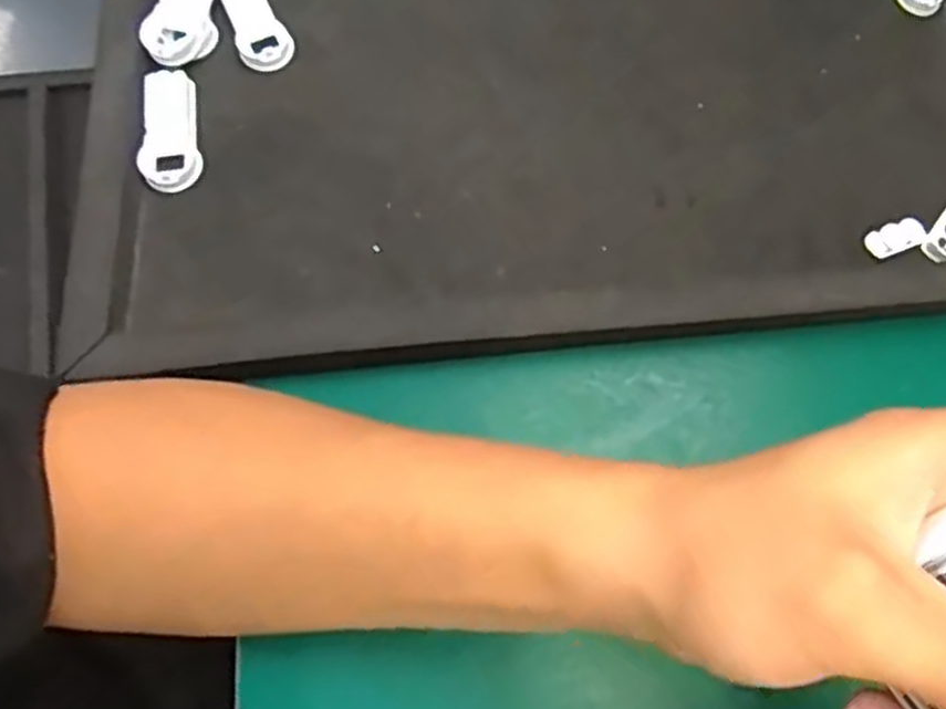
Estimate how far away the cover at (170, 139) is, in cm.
35.9
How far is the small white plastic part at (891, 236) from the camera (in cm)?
36.5
